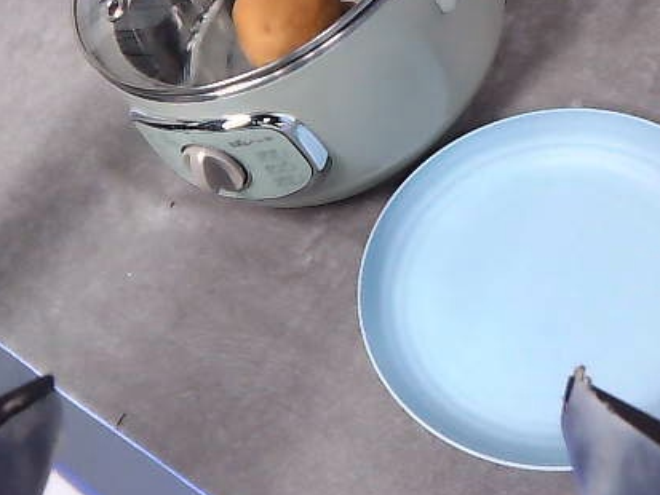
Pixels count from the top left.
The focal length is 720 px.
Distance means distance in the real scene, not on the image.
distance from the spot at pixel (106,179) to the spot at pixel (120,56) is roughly 0.156 m
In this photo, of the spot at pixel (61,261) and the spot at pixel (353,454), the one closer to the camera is the spot at pixel (353,454).
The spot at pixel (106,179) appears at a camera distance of 0.567 m.
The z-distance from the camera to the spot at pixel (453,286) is 0.407 m.
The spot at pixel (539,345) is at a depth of 0.375 m.
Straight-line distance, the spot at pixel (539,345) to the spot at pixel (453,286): 0.058 m.
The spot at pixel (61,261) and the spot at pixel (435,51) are 0.327 m apart.
